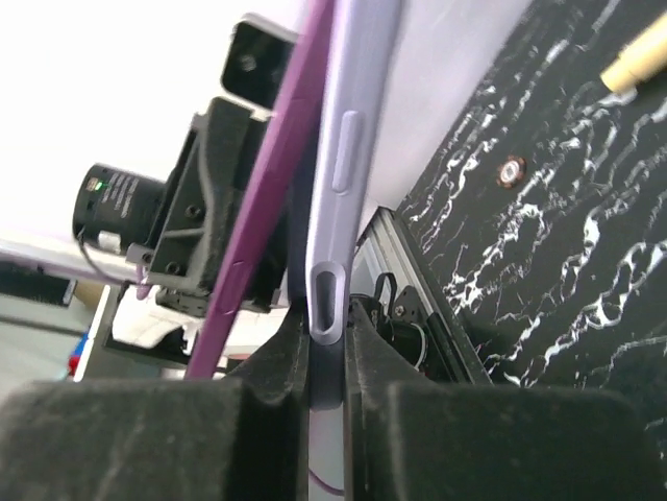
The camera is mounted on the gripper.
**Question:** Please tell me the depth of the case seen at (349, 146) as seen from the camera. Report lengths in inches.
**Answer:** Roughly 3 inches

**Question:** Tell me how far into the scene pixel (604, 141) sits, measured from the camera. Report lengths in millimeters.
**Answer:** Roughly 382 millimeters

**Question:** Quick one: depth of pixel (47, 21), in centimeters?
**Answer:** Roughly 53 centimeters

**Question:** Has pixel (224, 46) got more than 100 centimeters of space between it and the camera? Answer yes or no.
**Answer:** No

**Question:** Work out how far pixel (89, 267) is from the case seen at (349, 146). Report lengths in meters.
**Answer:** Roughly 0.76 meters

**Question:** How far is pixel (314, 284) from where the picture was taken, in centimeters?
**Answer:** Roughly 11 centimeters

